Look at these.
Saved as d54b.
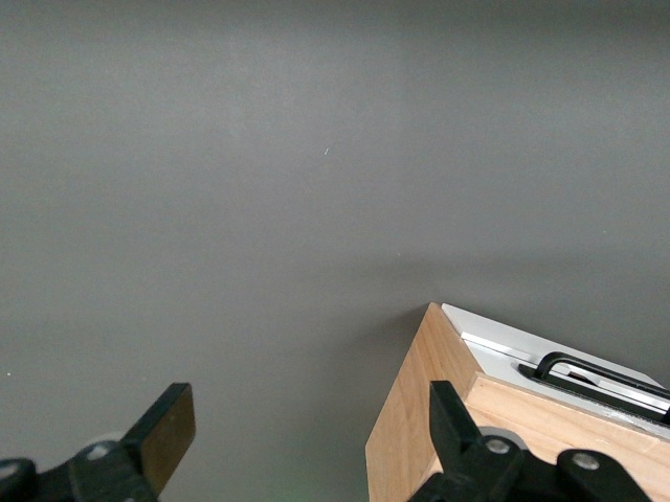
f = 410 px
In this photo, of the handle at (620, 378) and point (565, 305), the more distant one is point (565, 305).
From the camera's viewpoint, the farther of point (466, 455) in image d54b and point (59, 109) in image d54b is point (59, 109) in image d54b.
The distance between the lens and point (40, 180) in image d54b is 22 inches.
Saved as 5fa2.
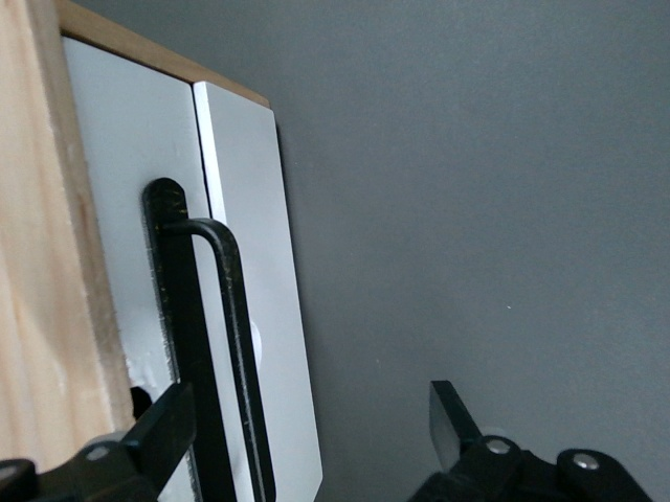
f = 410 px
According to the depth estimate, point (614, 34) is 11 inches from the camera.
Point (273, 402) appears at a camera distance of 11 inches.
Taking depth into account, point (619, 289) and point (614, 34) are 7 inches apart.
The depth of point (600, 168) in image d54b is 21 inches.
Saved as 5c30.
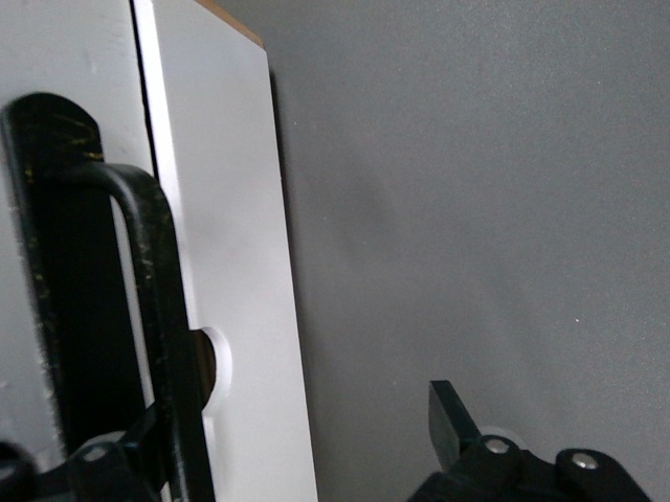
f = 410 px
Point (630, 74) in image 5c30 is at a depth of 8 inches.
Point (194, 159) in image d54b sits 21 inches from the camera.
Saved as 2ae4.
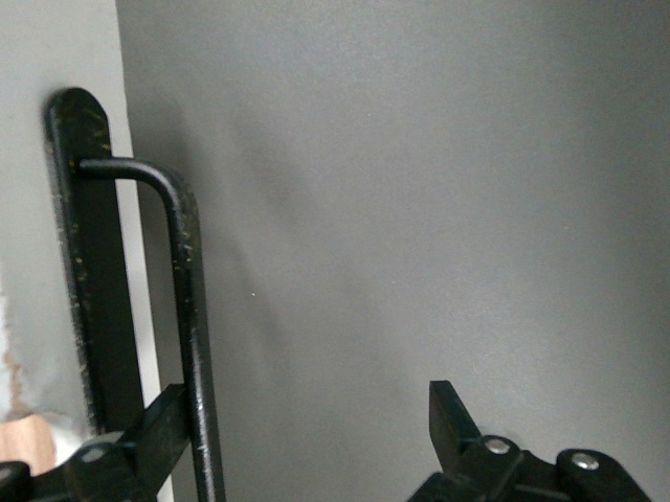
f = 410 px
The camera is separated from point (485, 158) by 11 inches.
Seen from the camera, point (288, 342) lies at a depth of 12 inches.
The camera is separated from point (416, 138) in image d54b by 21 inches.
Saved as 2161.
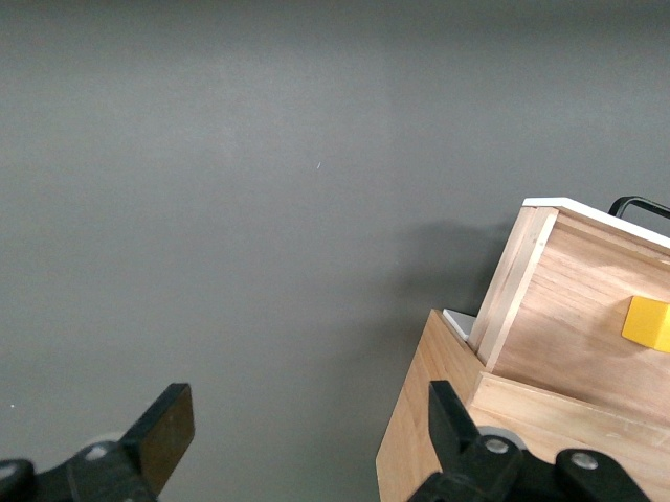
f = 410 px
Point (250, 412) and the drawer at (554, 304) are 18 inches apart.
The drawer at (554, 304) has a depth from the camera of 19 inches.
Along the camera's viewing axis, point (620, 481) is 4 inches out.
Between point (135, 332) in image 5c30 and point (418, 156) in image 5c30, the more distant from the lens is point (418, 156) in image 5c30.
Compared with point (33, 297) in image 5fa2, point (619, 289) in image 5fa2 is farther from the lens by 6 inches.
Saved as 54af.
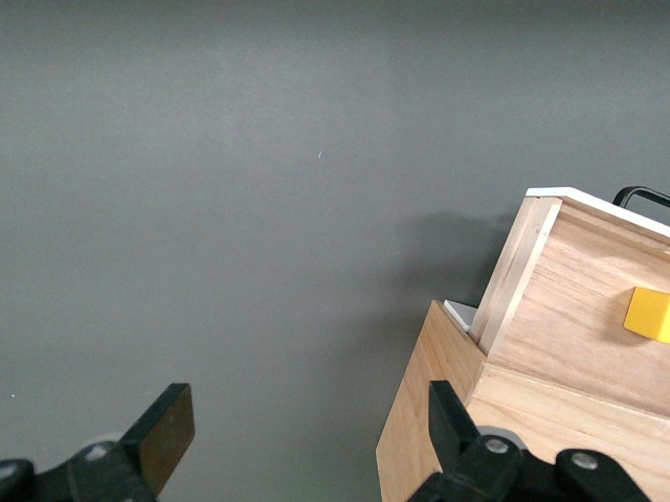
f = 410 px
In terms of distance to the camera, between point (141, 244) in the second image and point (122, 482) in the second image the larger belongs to point (141, 244) in the second image.
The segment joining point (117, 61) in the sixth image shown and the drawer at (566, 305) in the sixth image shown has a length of 25 inches.
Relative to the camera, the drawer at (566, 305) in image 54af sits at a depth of 19 inches.
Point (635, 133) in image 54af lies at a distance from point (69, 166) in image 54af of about 30 inches.
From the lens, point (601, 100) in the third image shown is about 8 inches away.
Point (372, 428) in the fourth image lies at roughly 12 inches from the camera.
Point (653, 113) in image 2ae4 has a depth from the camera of 10 inches.
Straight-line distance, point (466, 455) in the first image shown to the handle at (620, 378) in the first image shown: 17 inches.
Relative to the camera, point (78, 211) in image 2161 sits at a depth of 22 inches.
